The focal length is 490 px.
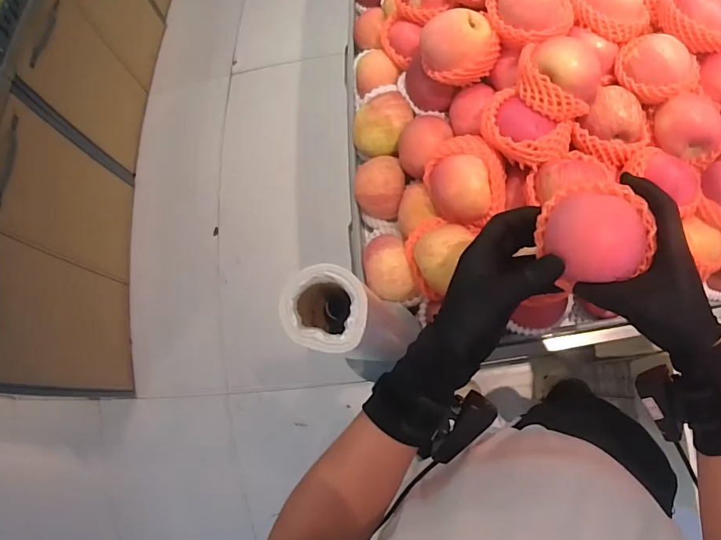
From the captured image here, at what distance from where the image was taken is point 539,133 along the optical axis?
48.5cm

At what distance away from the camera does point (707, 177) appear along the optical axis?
18.17 inches

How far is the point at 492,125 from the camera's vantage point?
1.645ft

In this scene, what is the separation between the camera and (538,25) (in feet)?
1.534

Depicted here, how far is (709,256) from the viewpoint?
1.513 feet

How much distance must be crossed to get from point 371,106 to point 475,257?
31.9 cm

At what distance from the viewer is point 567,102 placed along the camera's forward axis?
0.466 meters

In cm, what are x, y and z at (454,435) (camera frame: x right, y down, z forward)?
(7.8, 15.1, 42.3)

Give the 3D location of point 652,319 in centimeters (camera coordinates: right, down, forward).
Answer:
(21.5, 3.9, 31.8)

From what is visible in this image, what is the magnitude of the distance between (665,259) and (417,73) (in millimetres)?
394

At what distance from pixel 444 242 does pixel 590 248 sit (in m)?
0.218

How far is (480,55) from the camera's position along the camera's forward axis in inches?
20.28

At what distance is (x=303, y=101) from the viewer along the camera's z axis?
6.152 ft

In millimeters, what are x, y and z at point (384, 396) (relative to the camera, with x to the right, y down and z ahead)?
(17, 106, 407)

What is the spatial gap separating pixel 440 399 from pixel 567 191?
20.2 cm

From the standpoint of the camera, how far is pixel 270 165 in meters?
1.910
